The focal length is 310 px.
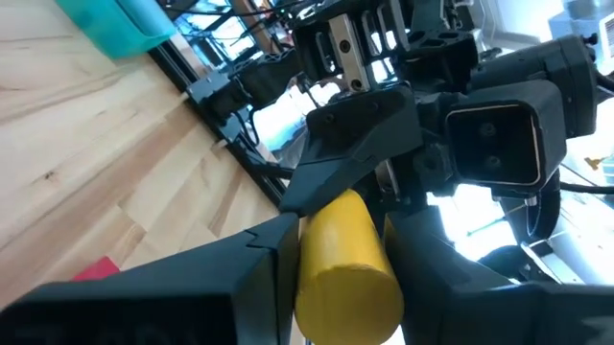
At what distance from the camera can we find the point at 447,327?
2.42 inches

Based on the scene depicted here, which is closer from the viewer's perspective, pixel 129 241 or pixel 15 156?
pixel 15 156

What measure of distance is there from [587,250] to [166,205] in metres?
4.558

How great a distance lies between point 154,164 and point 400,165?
1.147 ft

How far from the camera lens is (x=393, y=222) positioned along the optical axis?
0.311 ft

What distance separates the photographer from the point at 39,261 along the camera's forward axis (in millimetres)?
241

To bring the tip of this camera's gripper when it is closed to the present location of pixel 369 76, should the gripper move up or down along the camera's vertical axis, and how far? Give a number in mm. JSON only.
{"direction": "up", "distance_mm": 71}

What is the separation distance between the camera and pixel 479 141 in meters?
0.165

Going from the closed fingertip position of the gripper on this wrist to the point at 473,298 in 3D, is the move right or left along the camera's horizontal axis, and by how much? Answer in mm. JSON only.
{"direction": "right", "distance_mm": 19}

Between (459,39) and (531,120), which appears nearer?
(531,120)

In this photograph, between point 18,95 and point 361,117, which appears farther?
point 18,95

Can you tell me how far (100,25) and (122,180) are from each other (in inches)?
9.05

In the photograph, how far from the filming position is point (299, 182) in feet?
0.429

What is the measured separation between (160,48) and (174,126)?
0.529 ft

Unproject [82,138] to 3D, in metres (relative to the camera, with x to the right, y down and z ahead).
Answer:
(-0.245, -0.040, 0.331)

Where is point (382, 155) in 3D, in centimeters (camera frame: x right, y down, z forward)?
(3.3, -0.9, 14.1)

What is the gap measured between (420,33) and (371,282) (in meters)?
0.256

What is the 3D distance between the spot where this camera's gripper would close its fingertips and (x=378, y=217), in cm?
7.9

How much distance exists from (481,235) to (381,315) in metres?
3.749

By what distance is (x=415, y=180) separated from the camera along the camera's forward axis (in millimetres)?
178

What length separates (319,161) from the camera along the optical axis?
0.140 meters

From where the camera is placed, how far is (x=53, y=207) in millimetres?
270

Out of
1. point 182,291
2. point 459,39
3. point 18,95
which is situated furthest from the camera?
point 18,95

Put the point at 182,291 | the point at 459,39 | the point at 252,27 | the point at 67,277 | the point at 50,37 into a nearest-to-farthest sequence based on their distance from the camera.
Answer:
the point at 182,291, the point at 459,39, the point at 67,277, the point at 50,37, the point at 252,27

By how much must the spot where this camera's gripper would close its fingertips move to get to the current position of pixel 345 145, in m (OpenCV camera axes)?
(0.007, -0.033, 0.037)

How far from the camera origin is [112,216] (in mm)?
317

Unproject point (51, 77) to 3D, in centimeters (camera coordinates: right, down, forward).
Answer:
(-28.3, -10.8, 33.6)
